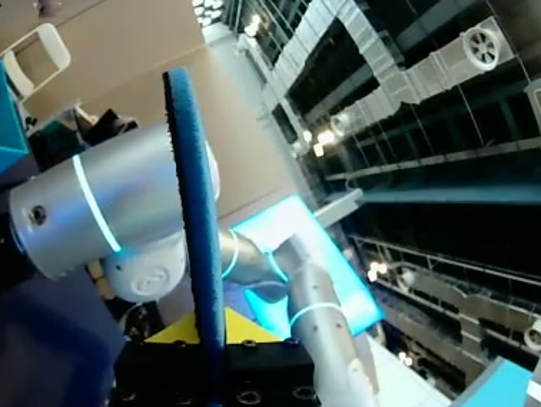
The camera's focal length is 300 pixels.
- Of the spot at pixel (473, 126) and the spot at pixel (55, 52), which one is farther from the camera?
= spot at pixel (473, 126)
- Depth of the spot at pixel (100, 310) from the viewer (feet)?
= 2.7
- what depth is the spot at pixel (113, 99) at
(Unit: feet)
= 7.5
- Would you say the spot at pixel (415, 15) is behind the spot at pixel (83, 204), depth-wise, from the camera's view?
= Yes.
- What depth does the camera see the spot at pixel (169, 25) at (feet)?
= 7.1
